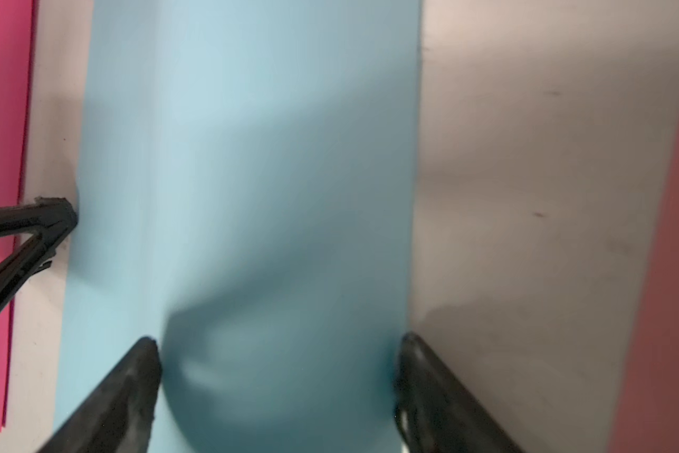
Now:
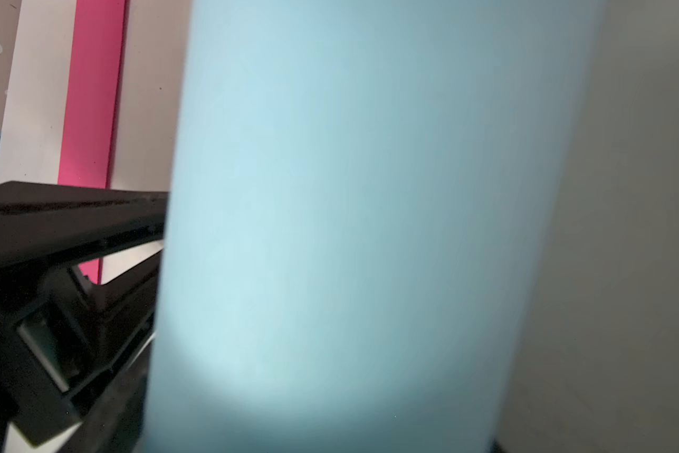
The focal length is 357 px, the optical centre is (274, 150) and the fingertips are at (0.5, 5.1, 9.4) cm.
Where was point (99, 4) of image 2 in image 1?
[3, 62]
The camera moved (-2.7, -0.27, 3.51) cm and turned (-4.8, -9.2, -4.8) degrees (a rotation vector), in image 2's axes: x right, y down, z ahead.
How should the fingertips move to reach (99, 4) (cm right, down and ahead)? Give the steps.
In image 1: (3, 62)
Lens distortion: small, but non-square pixels can throw off triangulation
Depth by eye ≈ 26.5 cm
Right of the camera ≈ -13.1 cm
Down from the camera ≈ -10.2 cm
From the fingertips = (right, down, depth) - fingertips = (-13.1, -10.2, 26.5) - (0.5, 5.1, 9.4) = (-13.6, -15.3, 17.1) cm
Between the fingers? no
